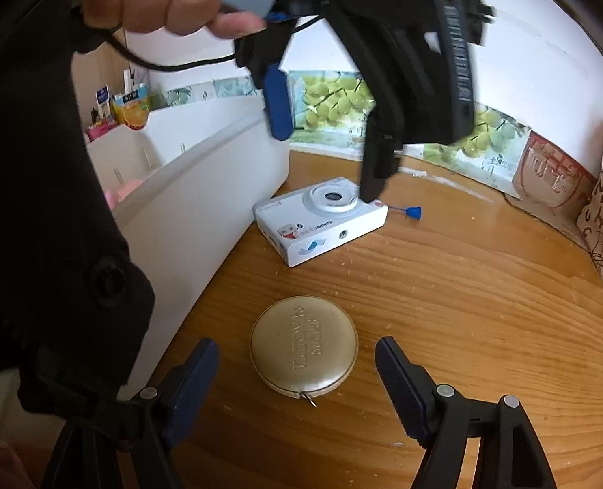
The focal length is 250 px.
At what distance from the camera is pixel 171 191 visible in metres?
0.100

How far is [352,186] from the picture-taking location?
0.206 metres

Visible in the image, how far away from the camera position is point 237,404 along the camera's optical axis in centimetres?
10.2

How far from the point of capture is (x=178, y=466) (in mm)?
74

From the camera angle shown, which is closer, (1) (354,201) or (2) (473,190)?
(1) (354,201)

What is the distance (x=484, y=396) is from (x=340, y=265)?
12.8cm

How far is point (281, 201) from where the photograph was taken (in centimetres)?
18.9

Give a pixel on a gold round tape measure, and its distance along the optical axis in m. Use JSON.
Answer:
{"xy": [304, 348], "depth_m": 0.109}

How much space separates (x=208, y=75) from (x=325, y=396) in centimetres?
50.6

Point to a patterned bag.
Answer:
(602, 214)

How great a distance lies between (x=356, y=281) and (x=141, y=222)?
12.7cm

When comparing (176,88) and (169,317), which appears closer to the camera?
(169,317)

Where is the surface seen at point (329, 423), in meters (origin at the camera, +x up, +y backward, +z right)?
(-0.083, -0.095, 0.014)

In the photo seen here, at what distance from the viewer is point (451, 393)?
6.1 centimetres

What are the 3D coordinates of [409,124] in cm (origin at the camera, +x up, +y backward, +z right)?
(4.7, -8.2, 4.0)

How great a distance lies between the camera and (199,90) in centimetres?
39.5

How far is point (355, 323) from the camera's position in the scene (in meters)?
0.136

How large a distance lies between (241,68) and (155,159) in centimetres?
20.9

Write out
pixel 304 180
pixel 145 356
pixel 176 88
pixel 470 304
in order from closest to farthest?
1. pixel 145 356
2. pixel 470 304
3. pixel 304 180
4. pixel 176 88
